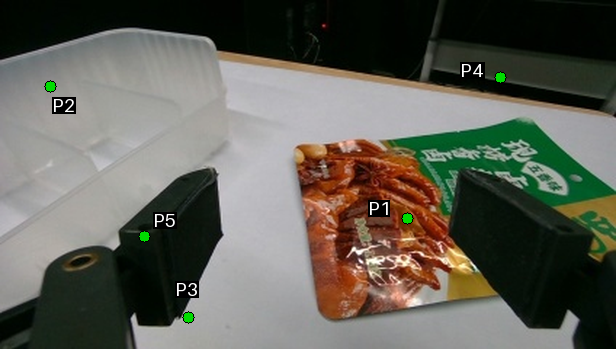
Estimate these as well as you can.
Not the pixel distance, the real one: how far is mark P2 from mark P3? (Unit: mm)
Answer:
About 240mm.
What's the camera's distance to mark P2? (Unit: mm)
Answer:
Close to 271mm.
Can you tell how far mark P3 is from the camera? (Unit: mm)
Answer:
Close to 176mm.
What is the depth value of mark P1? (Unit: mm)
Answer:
Looks like 214mm.
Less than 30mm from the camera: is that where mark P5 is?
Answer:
no
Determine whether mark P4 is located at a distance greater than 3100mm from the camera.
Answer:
no
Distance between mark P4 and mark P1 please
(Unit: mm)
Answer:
The distance is about 1564mm.
